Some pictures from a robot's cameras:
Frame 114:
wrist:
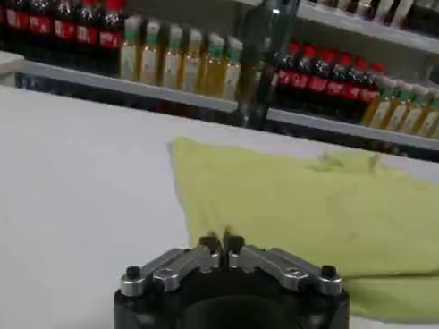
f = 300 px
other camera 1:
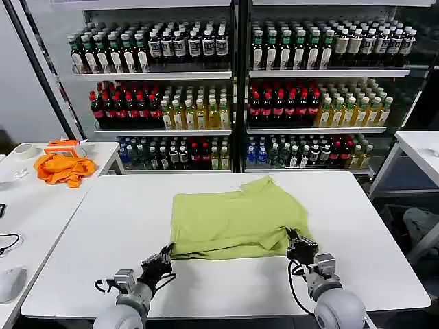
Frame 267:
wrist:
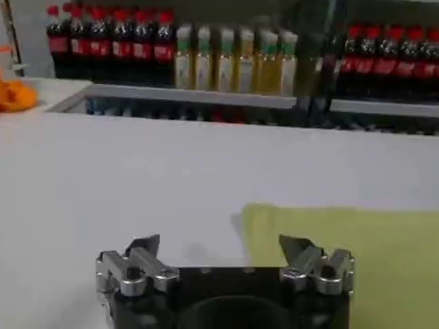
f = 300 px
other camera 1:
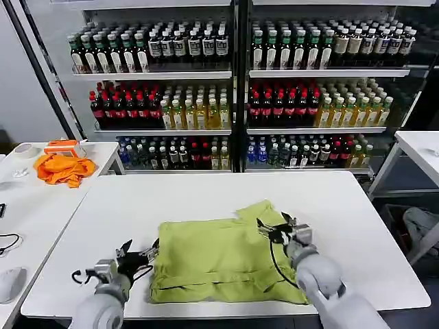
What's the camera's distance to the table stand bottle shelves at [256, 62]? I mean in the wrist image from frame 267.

~102.2 centimeters.

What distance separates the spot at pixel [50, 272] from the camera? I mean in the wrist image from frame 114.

~19.4 centimeters.

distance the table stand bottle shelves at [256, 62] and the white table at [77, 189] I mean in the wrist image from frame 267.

~84.4 centimeters.

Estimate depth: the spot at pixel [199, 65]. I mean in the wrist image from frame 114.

~103.8 centimeters.

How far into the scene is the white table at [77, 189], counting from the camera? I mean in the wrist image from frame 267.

~32.4 centimeters.

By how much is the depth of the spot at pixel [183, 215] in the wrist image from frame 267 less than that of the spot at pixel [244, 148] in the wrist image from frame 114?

18.8 centimeters.

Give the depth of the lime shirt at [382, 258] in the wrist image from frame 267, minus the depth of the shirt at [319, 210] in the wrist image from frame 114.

-10.1 centimeters.

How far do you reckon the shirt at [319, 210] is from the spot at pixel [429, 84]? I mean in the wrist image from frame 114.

~132.1 centimeters.

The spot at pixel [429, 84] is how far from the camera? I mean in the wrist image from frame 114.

~134.3 centimeters.

